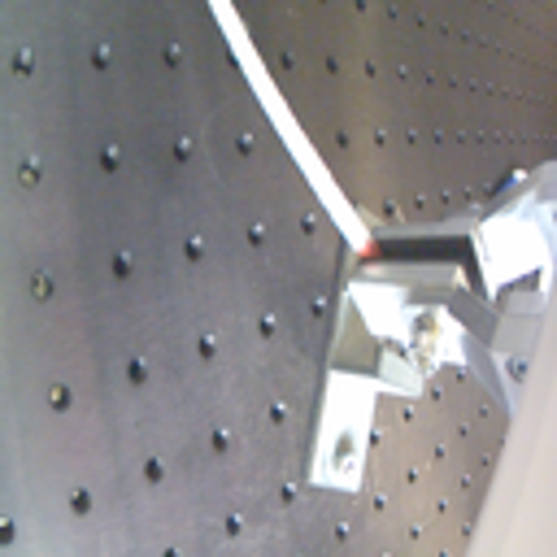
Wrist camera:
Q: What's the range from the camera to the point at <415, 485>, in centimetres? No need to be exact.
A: Approximately 22cm.
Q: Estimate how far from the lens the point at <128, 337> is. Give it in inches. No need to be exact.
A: 5in from the camera.
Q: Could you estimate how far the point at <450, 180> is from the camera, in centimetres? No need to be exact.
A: 24cm.
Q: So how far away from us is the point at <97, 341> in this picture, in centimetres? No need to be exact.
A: It's about 13cm away.
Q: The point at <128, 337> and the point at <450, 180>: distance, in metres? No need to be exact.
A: approx 0.18m
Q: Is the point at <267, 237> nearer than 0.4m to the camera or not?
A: yep
